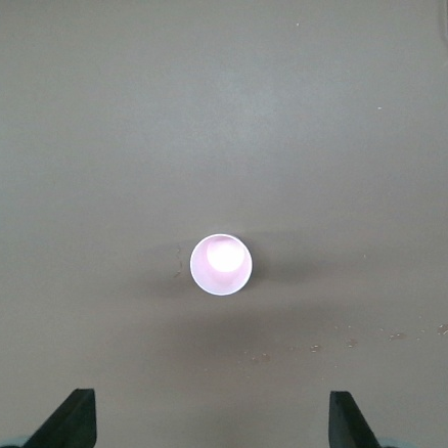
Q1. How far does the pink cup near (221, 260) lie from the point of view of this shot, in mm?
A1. 559 millimetres

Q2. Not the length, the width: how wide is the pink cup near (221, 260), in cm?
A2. 8 centimetres

